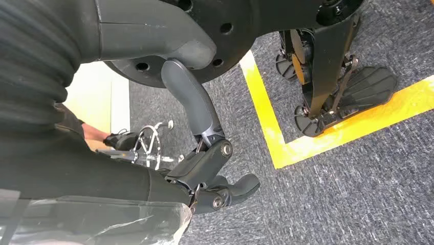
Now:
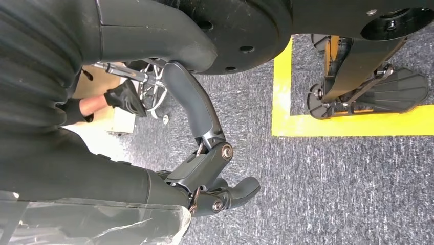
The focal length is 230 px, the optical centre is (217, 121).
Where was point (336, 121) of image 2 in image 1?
[330, 132]
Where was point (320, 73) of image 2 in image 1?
[297, 96]
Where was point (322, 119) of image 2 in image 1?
[316, 135]
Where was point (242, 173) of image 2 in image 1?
[260, 220]
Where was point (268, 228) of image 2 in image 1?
out of view
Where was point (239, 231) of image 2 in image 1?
out of view
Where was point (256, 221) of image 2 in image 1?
out of view
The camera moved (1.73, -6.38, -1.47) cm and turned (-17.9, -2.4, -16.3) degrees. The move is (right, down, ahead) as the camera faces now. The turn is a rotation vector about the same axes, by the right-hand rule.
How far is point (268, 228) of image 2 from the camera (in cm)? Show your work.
Same point in image 1: out of view, so can't triangulate
Depth by eye ≈ 64.0 cm
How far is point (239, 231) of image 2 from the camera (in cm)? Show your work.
Same point in image 1: out of view, so can't triangulate
Depth by eye ≈ 69.6 cm
